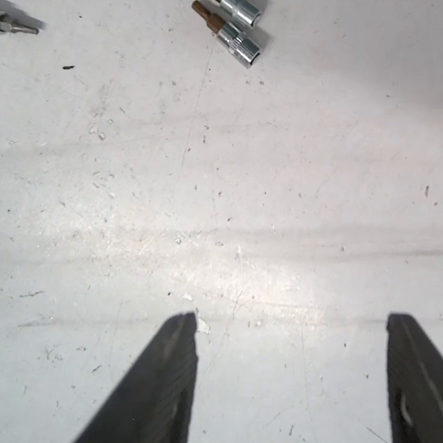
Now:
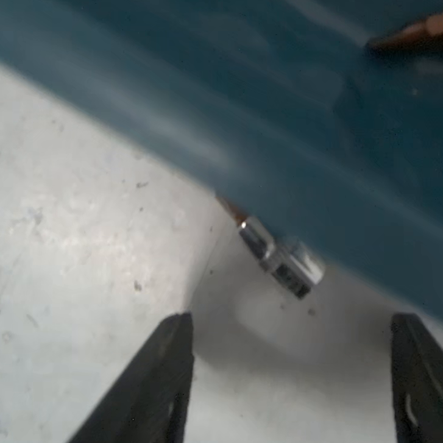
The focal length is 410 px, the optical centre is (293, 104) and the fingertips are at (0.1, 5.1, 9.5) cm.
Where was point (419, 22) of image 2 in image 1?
out of view
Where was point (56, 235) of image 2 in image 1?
[131, 62]
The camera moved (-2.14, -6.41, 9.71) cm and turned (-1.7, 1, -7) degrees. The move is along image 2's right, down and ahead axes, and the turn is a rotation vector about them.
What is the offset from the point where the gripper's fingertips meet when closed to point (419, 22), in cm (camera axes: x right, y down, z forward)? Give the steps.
Match in image 1: out of view, so can't triangulate
Depth ≈ 8.2 cm
Right of the camera = (x - centre x) · depth / focal length = (419 - 293) · 8.2 / 410 = 2.5 cm
Down from the camera = (y - centre y) · depth / focal length = (22 - 104) · 8.2 / 410 = -1.6 cm
From the fingertips = (right, down, depth) - fingertips = (2.5, -1.6, 8.2) - (0.1, 5.1, 9.5) = (2.4, -6.7, -1.3) cm
Is that point where the fingertips would close? no
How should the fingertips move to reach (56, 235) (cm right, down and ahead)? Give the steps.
Match in image 1: (131, 62)
Lens distortion: small
Corrected for the turn = (131, 62) rotated by (1.7, -1, 7) degrees = (129, 29)
Shift in y = 29 - 235 = -206 px
Pixels from centre = 29 - 104 = -75 px
Depth = (focal length · move down - pixels from centre · move ahead) / shift = (410 · (-6.41) - (-75) · 9.71) / (-206) = (-2628.1 - (-728.25)) / (-206) = -1899.85 / (-206) = 9.2 cm
Right of the camera = (x - centre x) · depth / focal length = (56 - 293) · 9.2 / 410 = -5.3 cm
Down from the camera = (y - centre y) · depth / focal length = (235 - 104) · 9.2 / 410 = 2.9 cm
From the fingertips = (right, down, depth) - fingertips = (-5.3, 2.9, 9.2) - (0.1, 5.1, 9.5) = (-5.4, -2.2, -0.3) cm
Is that point where the fingertips would close? no
